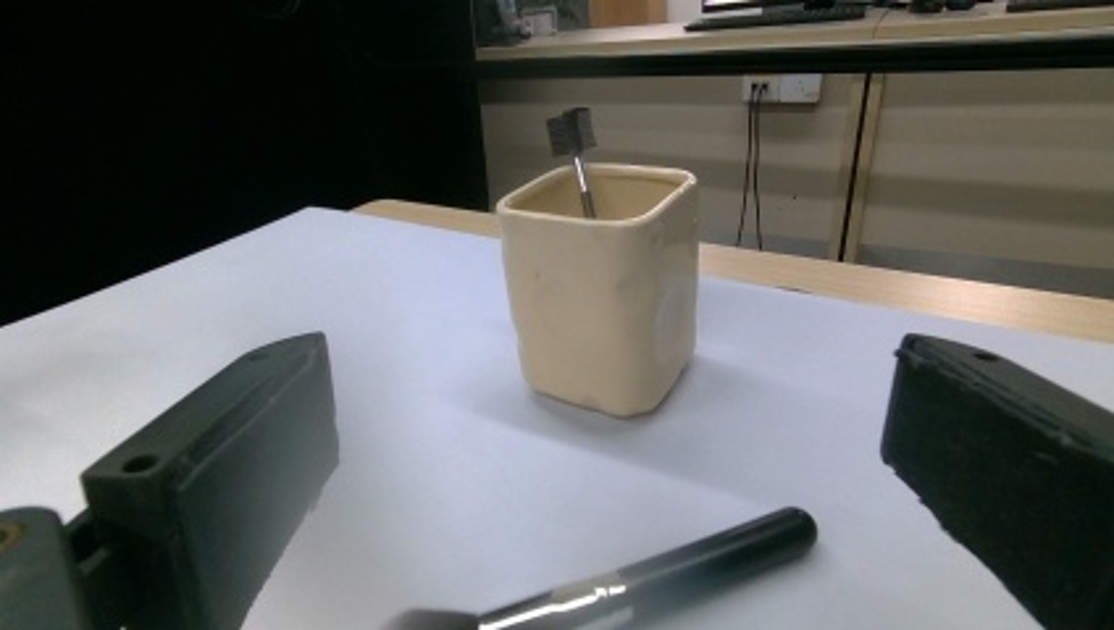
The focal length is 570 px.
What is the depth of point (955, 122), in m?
1.205
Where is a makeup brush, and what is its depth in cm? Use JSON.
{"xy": [623, 597], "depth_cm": 19.4}
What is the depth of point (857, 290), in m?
0.423
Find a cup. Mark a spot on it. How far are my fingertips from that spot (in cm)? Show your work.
Where the fingertips would meet: at (601, 346), depth ≈ 11.2 cm
Cup: at (600, 271), depth ≈ 24.7 cm
Ahead = object depth − fingertip depth = 24.7 − 11.2 = 13.5 cm
Right of the fingertips ≈ 1.0 cm
Down from the fingertips ≈ -2.5 cm
Distance = √(ahead² + right² + down²) = √(13.5² + 1.0² + (-2.5)²) = 13.8 cm
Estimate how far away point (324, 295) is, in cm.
46.3
